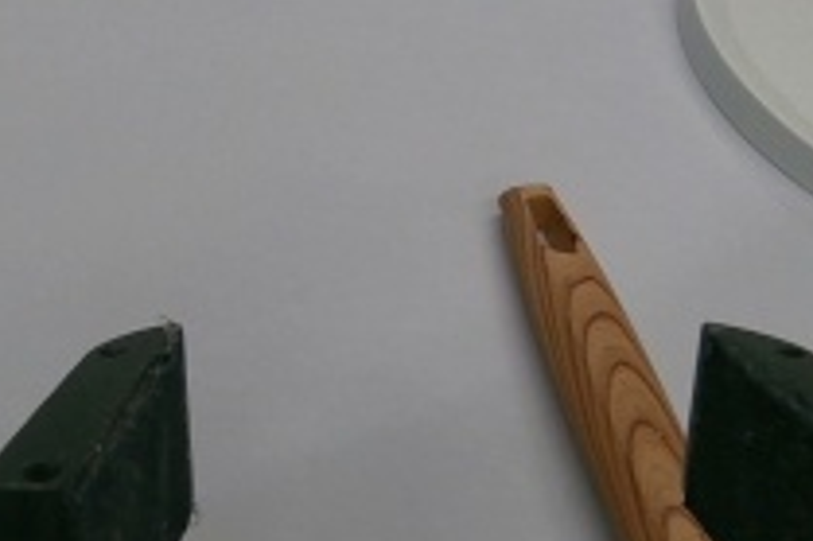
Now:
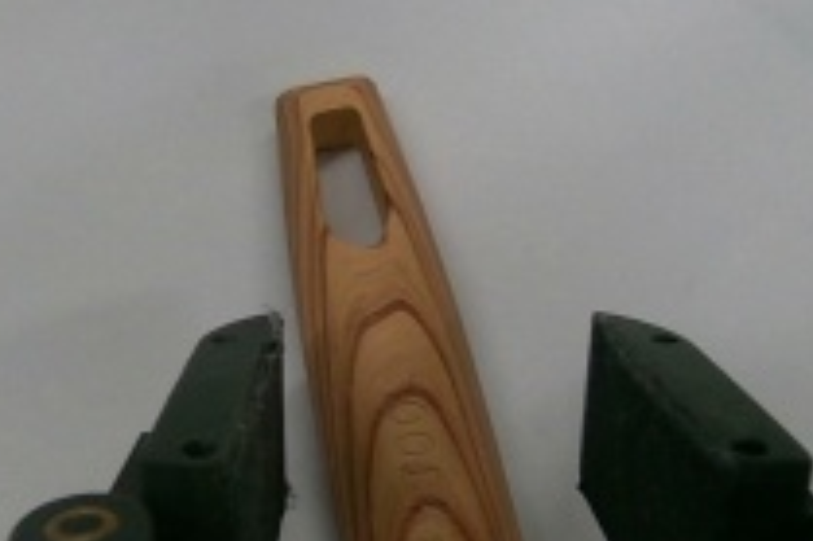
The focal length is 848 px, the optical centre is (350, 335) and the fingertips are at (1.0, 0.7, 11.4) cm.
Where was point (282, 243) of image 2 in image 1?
[513, 290]
